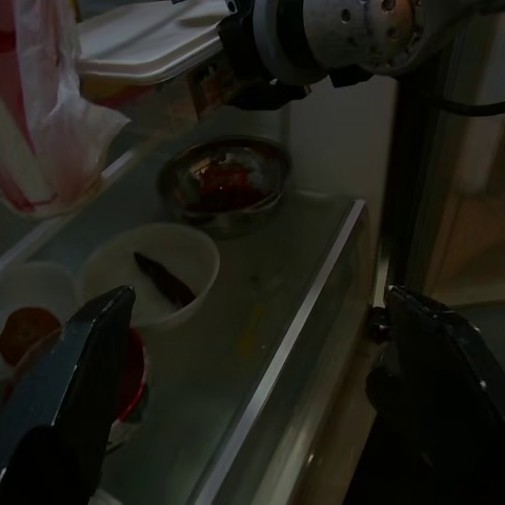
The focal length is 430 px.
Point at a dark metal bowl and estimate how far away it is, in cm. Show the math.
Pixel: (264, 162)
Edges: (158, 187), (283, 187)
Apparent size = 283 - 158 = 125 px
Actual size ≈ 16.5 cm
Distance = focal length * actual size / apparent size = 430 * 16.5 / 125 = 56.8 cm
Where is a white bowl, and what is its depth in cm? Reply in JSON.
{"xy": [107, 267], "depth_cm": 50.9}
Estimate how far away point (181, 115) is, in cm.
30.9
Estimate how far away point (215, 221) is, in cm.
52.3
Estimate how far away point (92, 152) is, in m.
0.274
